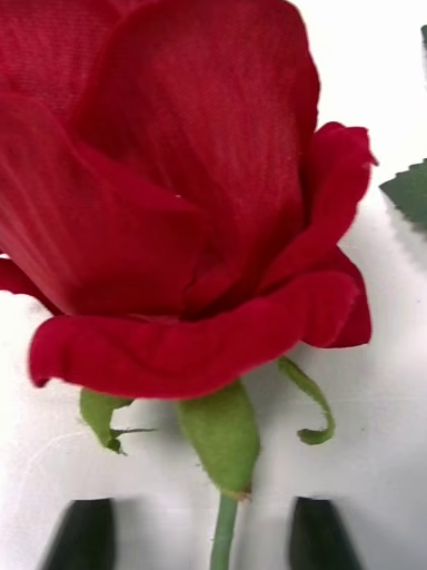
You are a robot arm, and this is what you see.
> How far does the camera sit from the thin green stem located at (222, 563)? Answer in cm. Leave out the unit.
10.2
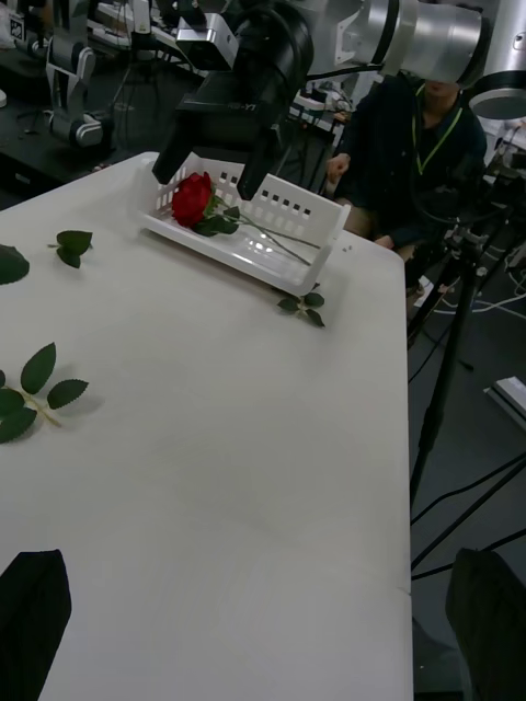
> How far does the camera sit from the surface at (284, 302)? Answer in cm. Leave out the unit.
74.8
